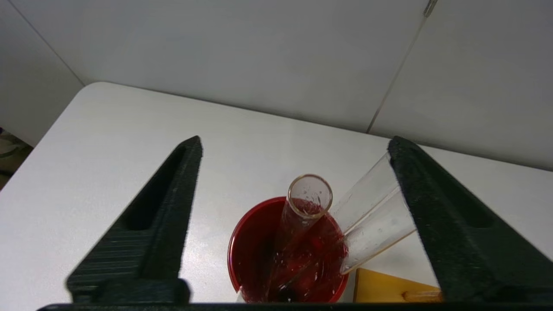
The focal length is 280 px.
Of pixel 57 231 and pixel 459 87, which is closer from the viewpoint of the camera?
pixel 459 87

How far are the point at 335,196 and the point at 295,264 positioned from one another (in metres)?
0.10

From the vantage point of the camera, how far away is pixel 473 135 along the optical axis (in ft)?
1.05

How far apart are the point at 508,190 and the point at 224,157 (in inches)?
13.02

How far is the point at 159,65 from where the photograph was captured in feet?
1.11

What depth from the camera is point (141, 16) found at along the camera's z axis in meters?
0.28

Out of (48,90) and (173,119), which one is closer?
(173,119)

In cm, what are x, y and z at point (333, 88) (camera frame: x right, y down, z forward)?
(6.6, -7.1, 30.5)

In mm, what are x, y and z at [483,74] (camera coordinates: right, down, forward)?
(186, -71, 245)

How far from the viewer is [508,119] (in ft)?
0.93

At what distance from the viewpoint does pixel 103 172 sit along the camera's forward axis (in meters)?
0.33

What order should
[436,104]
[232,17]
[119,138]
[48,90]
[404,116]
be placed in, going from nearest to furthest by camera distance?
[232,17]
[436,104]
[404,116]
[119,138]
[48,90]

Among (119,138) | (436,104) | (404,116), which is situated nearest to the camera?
(436,104)

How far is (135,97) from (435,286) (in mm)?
422

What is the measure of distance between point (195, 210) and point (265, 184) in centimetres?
8.3

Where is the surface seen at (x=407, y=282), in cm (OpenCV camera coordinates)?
(12.2, 11.8, 25.3)

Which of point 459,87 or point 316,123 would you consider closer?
point 459,87

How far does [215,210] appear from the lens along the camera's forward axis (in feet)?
1.00

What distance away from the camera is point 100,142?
35.1 centimetres

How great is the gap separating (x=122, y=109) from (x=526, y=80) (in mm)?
448

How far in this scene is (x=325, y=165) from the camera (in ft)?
1.09

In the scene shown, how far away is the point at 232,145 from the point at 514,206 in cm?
32.7

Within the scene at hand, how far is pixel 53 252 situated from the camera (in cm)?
28.1
